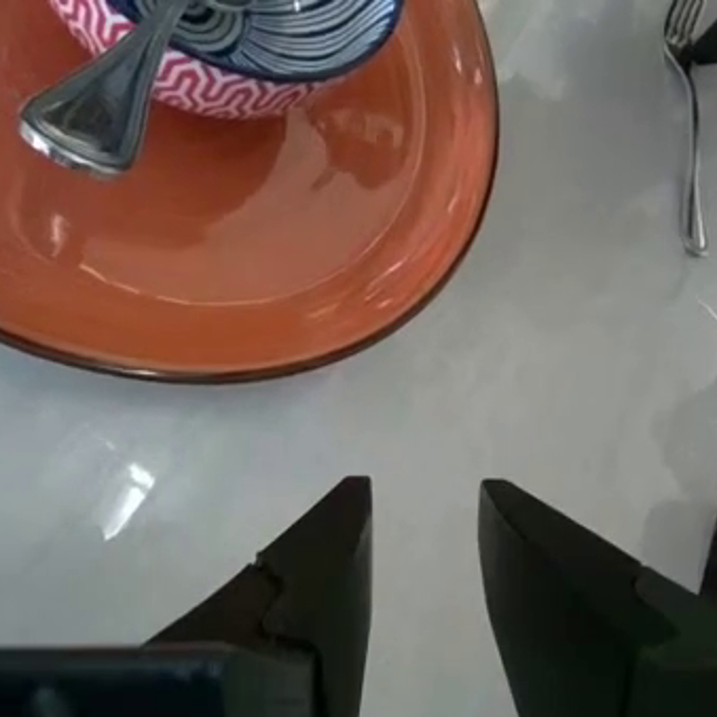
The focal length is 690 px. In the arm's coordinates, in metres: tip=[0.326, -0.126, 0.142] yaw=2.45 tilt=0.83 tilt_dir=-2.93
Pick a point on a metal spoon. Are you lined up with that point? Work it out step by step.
Metal spoon: pixel (85, 119)
Where the gripper would land if lowered straight down: (162, 540)
Error right in the image ≈ -0.052 m
Error up in the image ≈ 0.077 m
Image right, in the arm's axes = (cos(yaw), sin(yaw)) = (cos(2.45), sin(2.45)) = (-0.770, 0.638)
Image up, in the arm's axes = (-sin(yaw), cos(yaw)) = (-0.638, -0.770)
Move = error right · image right + error up · image up = -0.052 · (-0.770, 0.638) + 0.077 · (-0.638, -0.770) = (-0.009, -0.092) m
Target = tip + move = (0.326, -0.126) + (-0.009, -0.092) = (0.317, -0.218) m
Distance to move = √((-0.009)² + (-0.092)²) = 0.092 m
Lined up (within 0.02 m)? 0.092 ≥ 0.02, so no
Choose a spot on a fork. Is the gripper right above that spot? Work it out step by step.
Fork: pixel (694, 244)
Where the gripper would land if lowered straight down: (162, 540)
Error right in the image ≈ 0.293 m
Error up in the image ≈ 0.178 m
Image right, in the arm's axes = (cos(yaw), sin(yaw)) = (cos(2.45), sin(2.45)) = (-0.770, 0.638)
Image up, in the arm's axes = (-sin(yaw), cos(yaw)) = (-0.638, -0.770)
Move = error right · image right + error up · image up = 0.293 · (-0.770, 0.638) + 0.178 · (-0.638, -0.770) = (-0.339, 0.050) m
Target = tip + move = (0.326, -0.126) + (-0.339, 0.050) = (-0.013, -0.076) m
Distance to move = √((-0.339)² + 0.050²) = 0.343 m
Lined up (within 0.02 m)? 0.343 ≥ 0.02, so no
